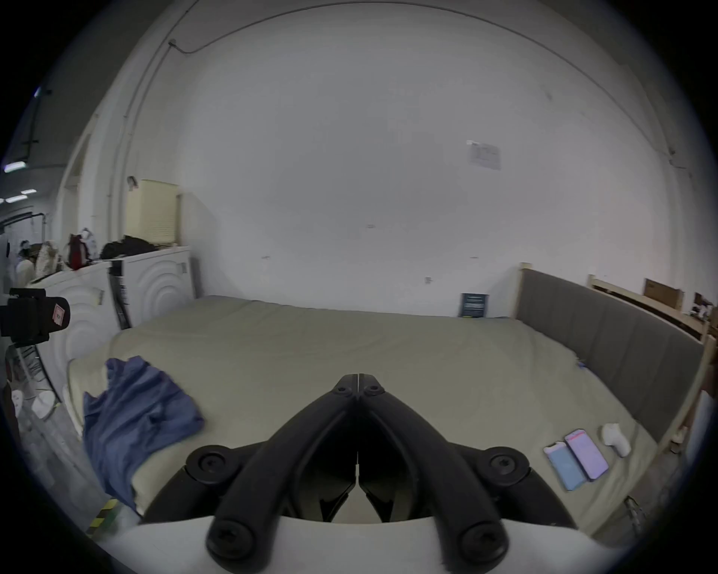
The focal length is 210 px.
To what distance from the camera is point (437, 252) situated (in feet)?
3.77

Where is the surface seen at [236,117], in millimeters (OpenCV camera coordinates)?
(-896, -1242, 1050)

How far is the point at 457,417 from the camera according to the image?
1.395 ft

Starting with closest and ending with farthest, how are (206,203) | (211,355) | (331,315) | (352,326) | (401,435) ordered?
(401,435) → (211,355) → (352,326) → (331,315) → (206,203)

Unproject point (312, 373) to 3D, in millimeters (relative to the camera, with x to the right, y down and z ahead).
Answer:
(-141, 260, 598)

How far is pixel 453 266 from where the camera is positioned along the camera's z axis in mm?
1157

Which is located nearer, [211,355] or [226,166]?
[211,355]

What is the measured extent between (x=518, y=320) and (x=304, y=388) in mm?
1190

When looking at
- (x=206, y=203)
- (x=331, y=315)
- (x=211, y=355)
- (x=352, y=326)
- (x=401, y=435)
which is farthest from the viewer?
(x=206, y=203)

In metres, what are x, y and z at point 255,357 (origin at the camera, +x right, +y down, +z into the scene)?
(-0.350, 0.238, 0.641)

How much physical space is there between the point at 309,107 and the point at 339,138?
0.34m

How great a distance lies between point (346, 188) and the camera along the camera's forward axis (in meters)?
1.12

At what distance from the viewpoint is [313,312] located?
110.0 centimetres

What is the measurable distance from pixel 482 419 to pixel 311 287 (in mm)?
1103

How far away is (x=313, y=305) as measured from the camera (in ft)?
4.24

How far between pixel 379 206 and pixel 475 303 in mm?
820

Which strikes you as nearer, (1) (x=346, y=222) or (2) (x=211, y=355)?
(2) (x=211, y=355)

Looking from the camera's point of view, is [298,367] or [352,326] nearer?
[298,367]

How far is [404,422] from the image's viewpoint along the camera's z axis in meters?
0.07

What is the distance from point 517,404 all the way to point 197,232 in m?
2.03

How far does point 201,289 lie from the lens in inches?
54.43

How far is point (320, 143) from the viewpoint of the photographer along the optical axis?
1072 mm

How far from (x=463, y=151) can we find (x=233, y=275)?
1.70 meters
